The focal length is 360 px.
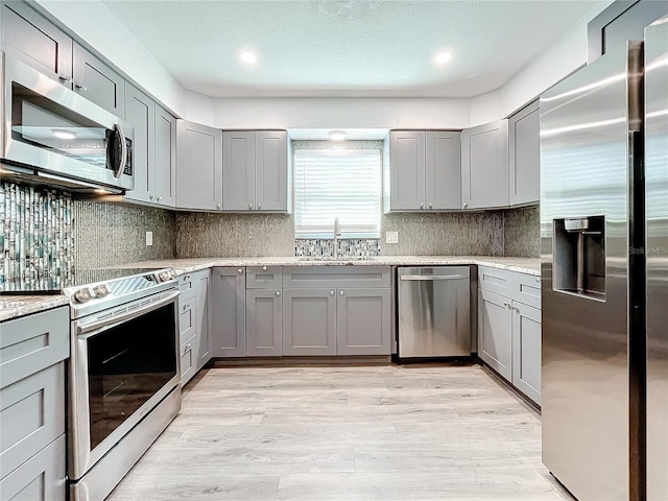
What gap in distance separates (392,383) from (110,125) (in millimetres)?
2505

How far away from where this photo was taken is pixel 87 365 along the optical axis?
4.68 feet

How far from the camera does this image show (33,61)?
164cm

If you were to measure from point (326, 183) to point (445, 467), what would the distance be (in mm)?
2864

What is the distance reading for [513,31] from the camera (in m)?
2.46

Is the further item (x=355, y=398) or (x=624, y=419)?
(x=355, y=398)

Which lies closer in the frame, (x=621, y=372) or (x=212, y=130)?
(x=621, y=372)

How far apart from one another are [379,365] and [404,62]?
8.20 feet

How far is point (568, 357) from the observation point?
4.89 feet

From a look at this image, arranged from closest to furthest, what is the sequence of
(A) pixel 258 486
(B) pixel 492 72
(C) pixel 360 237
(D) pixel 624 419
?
(D) pixel 624 419 → (A) pixel 258 486 → (B) pixel 492 72 → (C) pixel 360 237

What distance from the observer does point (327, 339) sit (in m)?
3.18

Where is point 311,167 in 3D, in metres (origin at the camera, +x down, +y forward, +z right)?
(-0.89, 3.91, -0.24)

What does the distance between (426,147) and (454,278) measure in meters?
1.29

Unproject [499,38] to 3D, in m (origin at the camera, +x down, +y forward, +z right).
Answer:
(-1.47, 2.53, 1.15)

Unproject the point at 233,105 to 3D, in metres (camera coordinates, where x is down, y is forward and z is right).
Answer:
(-1.40, 3.53, -0.97)

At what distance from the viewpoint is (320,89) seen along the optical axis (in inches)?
132

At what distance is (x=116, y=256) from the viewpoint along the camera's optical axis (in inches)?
108

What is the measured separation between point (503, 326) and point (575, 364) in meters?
1.30

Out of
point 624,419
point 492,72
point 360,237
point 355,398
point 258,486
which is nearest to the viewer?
point 624,419

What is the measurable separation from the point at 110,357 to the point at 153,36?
214cm

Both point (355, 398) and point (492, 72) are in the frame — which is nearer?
point (355, 398)

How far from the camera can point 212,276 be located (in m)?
3.12

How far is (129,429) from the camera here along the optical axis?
5.57 feet
